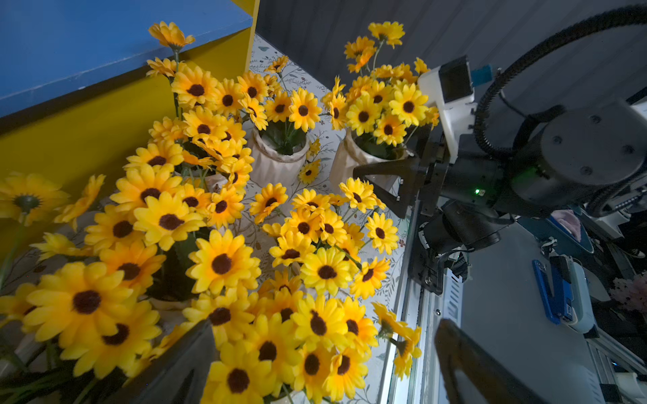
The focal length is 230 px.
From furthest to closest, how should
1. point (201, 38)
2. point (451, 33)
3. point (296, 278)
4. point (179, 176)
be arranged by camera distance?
point (451, 33)
point (201, 38)
point (296, 278)
point (179, 176)

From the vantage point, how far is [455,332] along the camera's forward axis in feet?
0.269

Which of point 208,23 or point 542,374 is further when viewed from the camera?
point 542,374

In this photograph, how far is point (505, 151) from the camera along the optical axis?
0.236 m

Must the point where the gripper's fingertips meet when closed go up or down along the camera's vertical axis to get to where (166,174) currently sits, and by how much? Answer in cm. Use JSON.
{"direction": "up", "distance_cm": 6.8}

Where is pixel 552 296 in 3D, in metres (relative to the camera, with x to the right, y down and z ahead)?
(0.534, 0.208, 0.528)

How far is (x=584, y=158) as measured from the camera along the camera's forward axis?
16.8cm

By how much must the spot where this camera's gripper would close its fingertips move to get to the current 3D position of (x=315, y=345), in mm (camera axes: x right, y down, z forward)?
(-6, 47, 69)

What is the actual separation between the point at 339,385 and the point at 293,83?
1.822ft

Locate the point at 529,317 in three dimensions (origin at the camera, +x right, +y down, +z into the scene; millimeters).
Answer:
(443, 232, 486)

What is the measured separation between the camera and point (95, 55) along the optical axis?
7.57 inches

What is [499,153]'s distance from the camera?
0.237 meters

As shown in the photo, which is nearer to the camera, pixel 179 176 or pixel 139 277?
pixel 139 277

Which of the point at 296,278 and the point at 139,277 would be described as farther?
the point at 296,278

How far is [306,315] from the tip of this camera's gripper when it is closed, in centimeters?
5.1

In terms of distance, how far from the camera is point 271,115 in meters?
0.254

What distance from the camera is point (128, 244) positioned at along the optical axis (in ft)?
0.484

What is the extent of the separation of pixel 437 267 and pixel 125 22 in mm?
543

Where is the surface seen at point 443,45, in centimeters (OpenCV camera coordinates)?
(27.0, -32.8, 50.7)

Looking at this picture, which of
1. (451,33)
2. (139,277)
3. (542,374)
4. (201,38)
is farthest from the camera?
(451,33)

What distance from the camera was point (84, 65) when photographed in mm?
183

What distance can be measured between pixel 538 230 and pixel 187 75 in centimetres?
90.5

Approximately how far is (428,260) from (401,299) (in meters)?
0.100

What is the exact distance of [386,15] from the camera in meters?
0.518

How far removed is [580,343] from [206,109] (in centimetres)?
84.4

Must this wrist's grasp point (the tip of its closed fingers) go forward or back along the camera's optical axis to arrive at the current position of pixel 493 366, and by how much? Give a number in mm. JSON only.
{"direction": "back", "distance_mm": 28}

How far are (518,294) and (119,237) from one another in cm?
69.8
